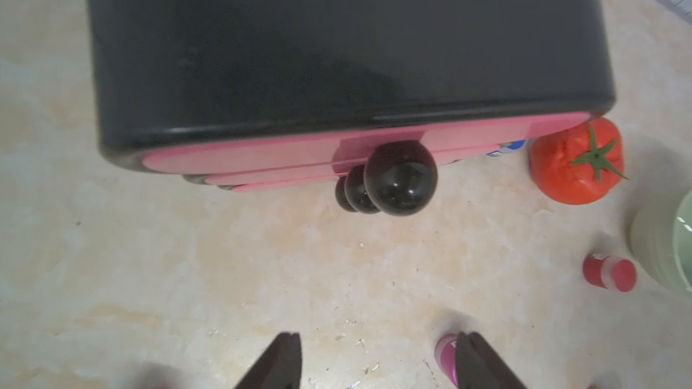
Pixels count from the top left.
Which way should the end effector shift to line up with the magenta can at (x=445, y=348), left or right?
right
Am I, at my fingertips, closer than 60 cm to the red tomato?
Yes.
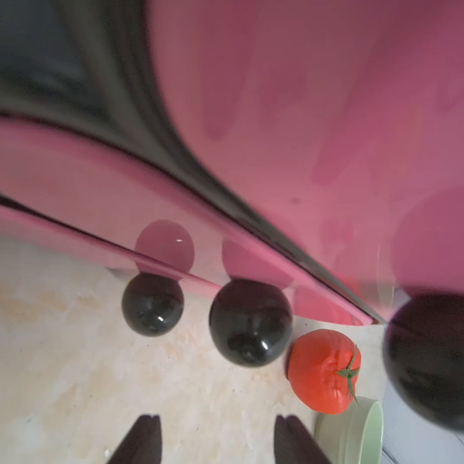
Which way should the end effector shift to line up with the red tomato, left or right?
right
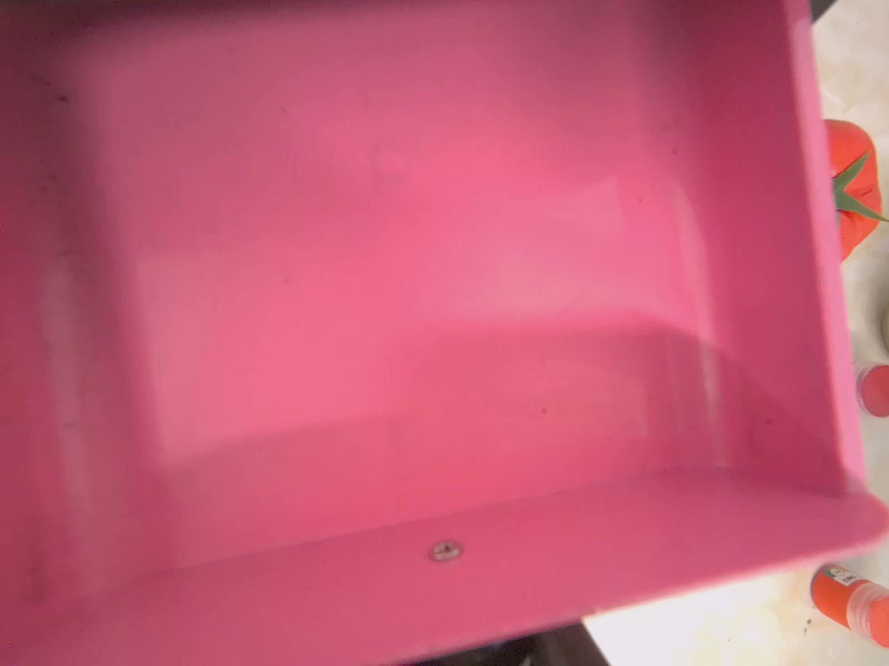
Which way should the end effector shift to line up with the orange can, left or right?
right
